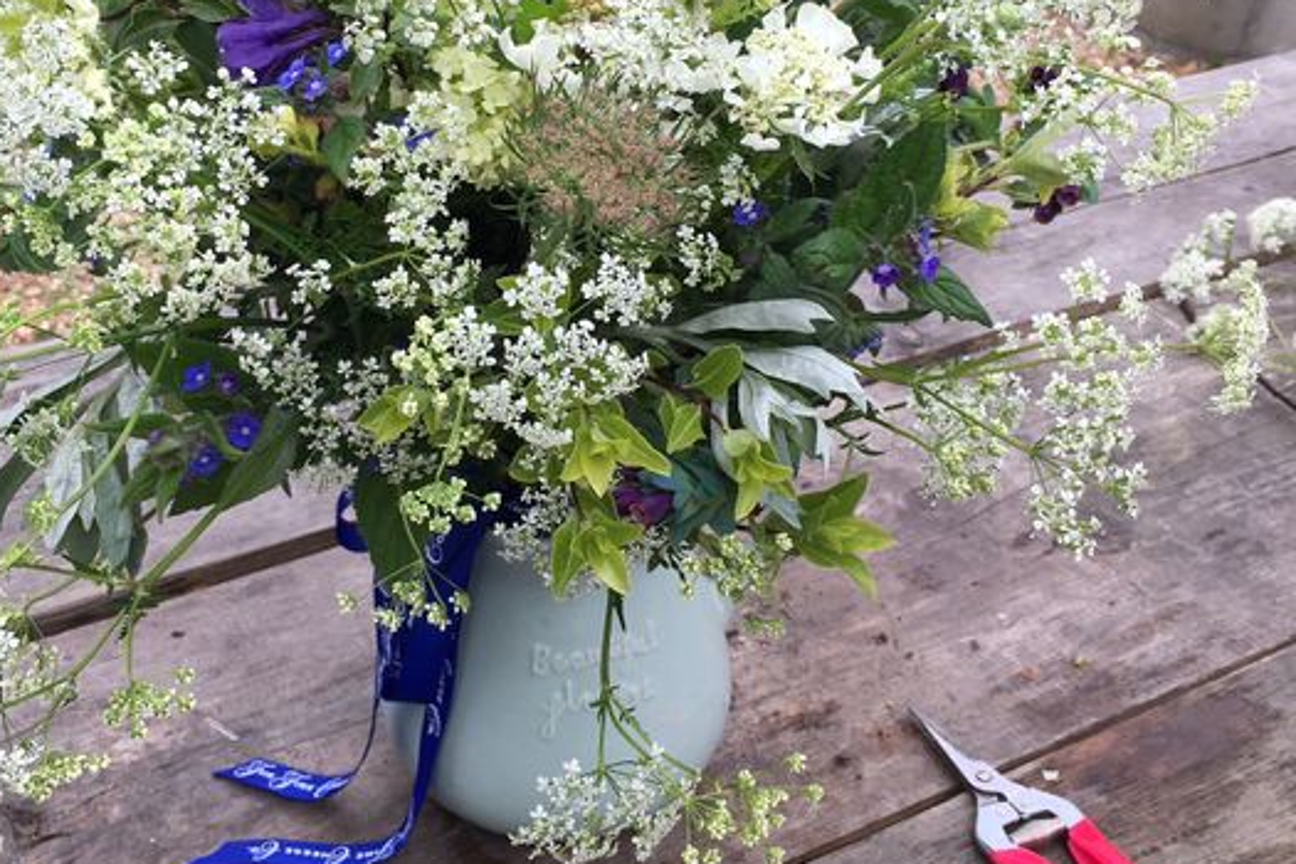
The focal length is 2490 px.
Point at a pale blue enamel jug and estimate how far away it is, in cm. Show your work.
Pixel: (561, 685)
Endpoints: (398, 749), (726, 620)
Size in the image = √((726 - 398)² + (749 - 620)²) = 352 px
Actual size ≈ 14.9 cm
Distance = focal length · actual size / size in the image = 2490 · 14.9 / 352 = 105.4 cm
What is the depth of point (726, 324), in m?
0.927
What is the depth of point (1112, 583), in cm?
123.0
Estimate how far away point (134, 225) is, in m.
0.888
